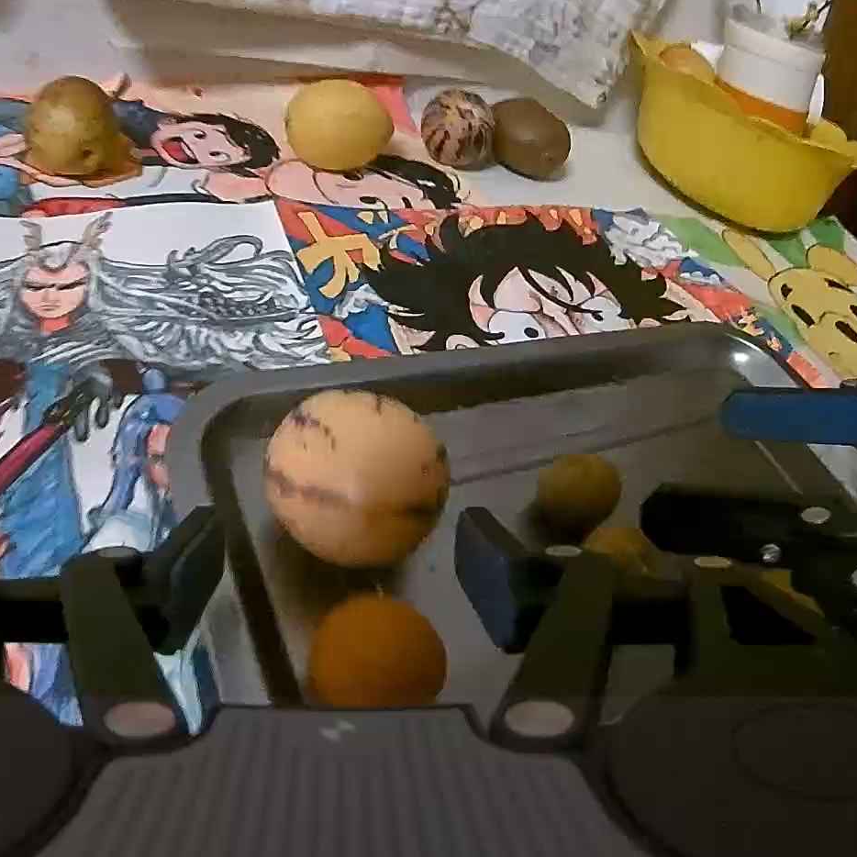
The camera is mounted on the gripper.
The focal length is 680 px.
### Determine whether the large yellow-green fruit @ <340, 124> is wider than 8.1 cm.
No

### How far does the yellow bowl lie from the point of view of this shot?
40.2 cm

### What's the depth to the large yellow-green fruit @ <340, 124>?
36.8 cm

